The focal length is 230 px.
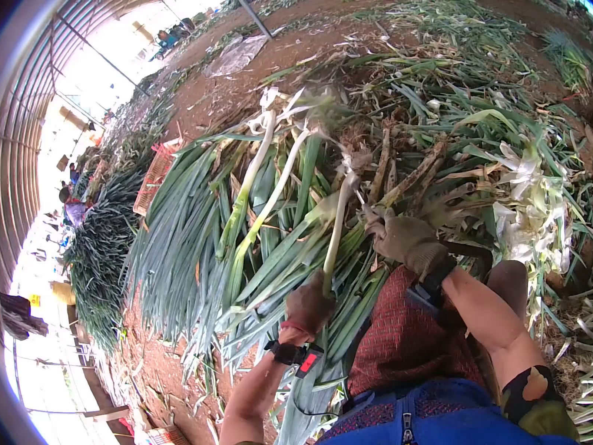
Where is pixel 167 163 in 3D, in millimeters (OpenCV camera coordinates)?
(-938, -423, 1414)

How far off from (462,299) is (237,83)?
233.7 cm

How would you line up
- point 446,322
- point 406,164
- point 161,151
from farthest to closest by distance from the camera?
point 161,151 > point 406,164 > point 446,322

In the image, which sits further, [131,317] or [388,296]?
[131,317]

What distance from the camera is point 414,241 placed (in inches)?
12.93

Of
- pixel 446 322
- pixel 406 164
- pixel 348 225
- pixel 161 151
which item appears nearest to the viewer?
pixel 446 322

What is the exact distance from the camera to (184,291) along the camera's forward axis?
69.1cm

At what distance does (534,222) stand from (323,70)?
61.67 inches

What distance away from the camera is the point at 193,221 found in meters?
0.667

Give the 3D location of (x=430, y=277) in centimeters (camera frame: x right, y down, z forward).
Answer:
(19.6, 8.1, 28.7)

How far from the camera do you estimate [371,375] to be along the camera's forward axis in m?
0.332

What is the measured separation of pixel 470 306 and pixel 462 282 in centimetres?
4.0

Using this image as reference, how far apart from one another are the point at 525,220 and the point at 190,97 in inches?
123.51

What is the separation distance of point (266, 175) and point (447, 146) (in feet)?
1.711

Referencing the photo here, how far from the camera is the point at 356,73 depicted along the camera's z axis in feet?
4.044

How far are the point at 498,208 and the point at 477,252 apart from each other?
142 mm

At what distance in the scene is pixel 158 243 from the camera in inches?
28.20

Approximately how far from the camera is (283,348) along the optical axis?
0.335m

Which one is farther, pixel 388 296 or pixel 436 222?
pixel 436 222

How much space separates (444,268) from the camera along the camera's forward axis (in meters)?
0.280

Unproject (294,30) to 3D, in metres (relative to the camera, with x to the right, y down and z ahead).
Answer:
(-0.100, -2.088, 1.846)

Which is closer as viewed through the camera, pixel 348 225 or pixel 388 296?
pixel 388 296

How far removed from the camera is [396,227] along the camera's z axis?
1.257 ft
